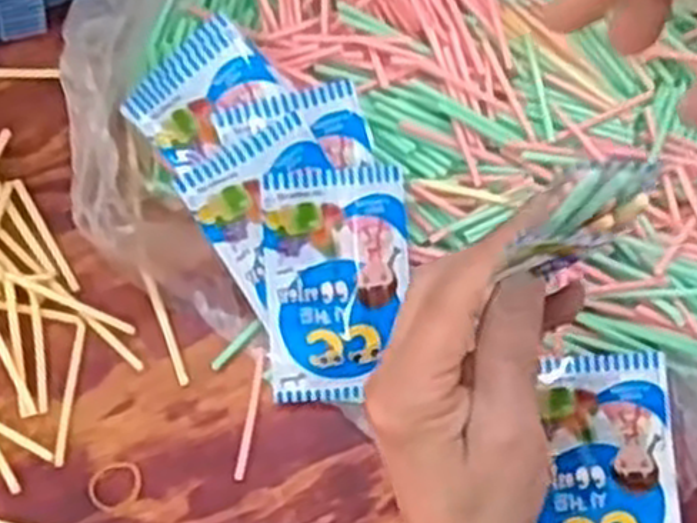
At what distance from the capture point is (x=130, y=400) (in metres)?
0.50

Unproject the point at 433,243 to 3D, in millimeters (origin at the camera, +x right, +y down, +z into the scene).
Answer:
(40, -8, 494)

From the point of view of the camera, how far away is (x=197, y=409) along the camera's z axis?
49.5 centimetres

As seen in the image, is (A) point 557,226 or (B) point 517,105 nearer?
(A) point 557,226

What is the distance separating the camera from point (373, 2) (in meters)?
0.51

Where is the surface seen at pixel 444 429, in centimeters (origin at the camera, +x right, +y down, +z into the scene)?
(3.2, 5.6, 34.8)

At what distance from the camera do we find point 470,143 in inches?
19.73

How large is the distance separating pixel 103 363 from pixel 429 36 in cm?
21.7

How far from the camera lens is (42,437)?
495 mm

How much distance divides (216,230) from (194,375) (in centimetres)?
7.2

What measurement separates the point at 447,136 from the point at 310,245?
0.09m

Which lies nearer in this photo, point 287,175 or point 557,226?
point 557,226

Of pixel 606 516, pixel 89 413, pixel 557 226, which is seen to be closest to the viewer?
pixel 557 226

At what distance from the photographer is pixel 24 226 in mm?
528

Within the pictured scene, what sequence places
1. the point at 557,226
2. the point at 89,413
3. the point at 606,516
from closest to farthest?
1. the point at 557,226
2. the point at 606,516
3. the point at 89,413

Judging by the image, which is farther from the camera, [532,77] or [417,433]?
[532,77]

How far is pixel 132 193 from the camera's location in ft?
1.71

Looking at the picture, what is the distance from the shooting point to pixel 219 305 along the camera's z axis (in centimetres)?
50.7

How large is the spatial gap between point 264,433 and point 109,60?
178mm

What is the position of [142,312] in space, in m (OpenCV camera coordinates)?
(-0.097, 0.025, 0.513)

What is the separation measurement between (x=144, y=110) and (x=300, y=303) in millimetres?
111

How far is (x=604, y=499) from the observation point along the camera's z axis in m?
0.44
